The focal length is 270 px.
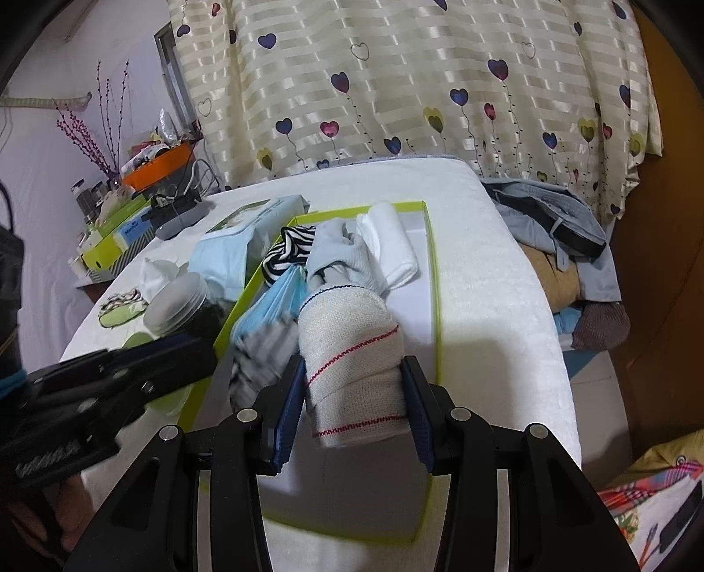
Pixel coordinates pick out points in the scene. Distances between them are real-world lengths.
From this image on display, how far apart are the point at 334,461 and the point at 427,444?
0.086 meters

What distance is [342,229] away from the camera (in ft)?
0.673

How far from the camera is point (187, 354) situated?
4.10 inches

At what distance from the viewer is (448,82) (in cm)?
47.2

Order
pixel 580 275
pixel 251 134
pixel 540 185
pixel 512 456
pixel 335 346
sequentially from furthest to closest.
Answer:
pixel 251 134
pixel 540 185
pixel 580 275
pixel 335 346
pixel 512 456

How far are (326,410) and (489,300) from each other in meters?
0.157

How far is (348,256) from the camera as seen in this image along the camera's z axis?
6.87 inches

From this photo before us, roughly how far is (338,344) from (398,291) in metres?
0.126

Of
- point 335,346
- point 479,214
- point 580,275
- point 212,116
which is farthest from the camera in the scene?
point 212,116

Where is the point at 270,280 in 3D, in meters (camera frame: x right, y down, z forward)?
(-0.069, -0.013, 0.229)

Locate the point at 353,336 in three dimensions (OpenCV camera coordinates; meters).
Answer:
(0.001, 0.017, 0.109)

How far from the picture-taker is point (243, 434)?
6.8 cm

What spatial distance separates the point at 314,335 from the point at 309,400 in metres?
0.028

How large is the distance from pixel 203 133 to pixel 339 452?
80.3cm

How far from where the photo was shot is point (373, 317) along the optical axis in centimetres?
11.6

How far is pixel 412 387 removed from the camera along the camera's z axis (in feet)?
0.311

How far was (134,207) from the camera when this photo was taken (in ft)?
1.967

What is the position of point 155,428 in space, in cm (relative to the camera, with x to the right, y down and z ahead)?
(-16.9, 11.6, 16.8)

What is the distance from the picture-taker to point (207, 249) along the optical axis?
0.240 m

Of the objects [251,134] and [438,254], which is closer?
[438,254]

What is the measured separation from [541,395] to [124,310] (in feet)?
1.578

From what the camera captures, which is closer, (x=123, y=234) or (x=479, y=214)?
(x=479, y=214)
